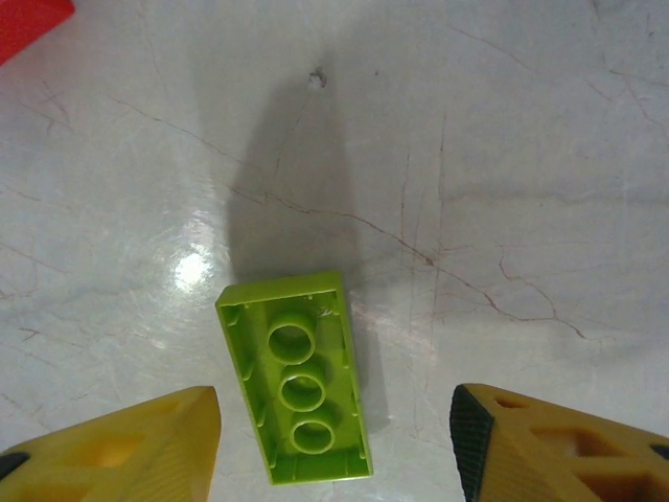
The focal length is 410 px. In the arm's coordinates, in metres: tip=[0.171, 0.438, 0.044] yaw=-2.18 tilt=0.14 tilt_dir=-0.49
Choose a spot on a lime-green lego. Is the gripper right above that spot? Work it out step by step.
Lime-green lego: at (286, 329)
Spot straight below the gripper: (336, 357)
Offset right in the image ≈ -0.013 m
Offset up in the image ≈ 0.009 m
Image right, in the arm's axes = (cos(yaw), sin(yaw)) = (cos(-2.18), sin(-2.18)) = (-0.572, -0.820)
Image up, in the arm's axes = (-sin(yaw), cos(yaw)) = (0.820, -0.572)
Move = offset right × image right + offset up × image up = -0.013 × (-0.572, -0.820) + 0.009 × (0.820, -0.572) = (0.015, 0.006) m
Goal = tip + move = (0.171, 0.438) + (0.015, 0.006) = (0.186, 0.444) m
Length of the move = √(0.015² + 0.006²) = 0.016 m
Lined up (within 0.02 m)? 0.016 < 0.02, so yes
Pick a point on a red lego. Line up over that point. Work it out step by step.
Red lego: at (26, 20)
Spot straight below the gripper: (336, 357)
Offset right in the image ≈ -0.064 m
Offset up in the image ≈ 0.083 m
Image right, in the arm's axes = (cos(yaw), sin(yaw)) = (cos(-2.18), sin(-2.18)) = (-0.572, -0.820)
Image up, in the arm's axes = (-sin(yaw), cos(yaw)) = (0.820, -0.572)
Move = offset right × image right + offset up × image up = -0.064 × (-0.572, -0.820) + 0.083 × (0.820, -0.572) = (0.105, 0.005) m
Goal = tip + move = (0.171, 0.438) + (0.105, 0.005) = (0.276, 0.443) m
Length of the move = √(0.105² + 0.005²) = 0.105 m
Lined up to begin with (within 0.02 m)? 0.105 ≥ 0.02, so no
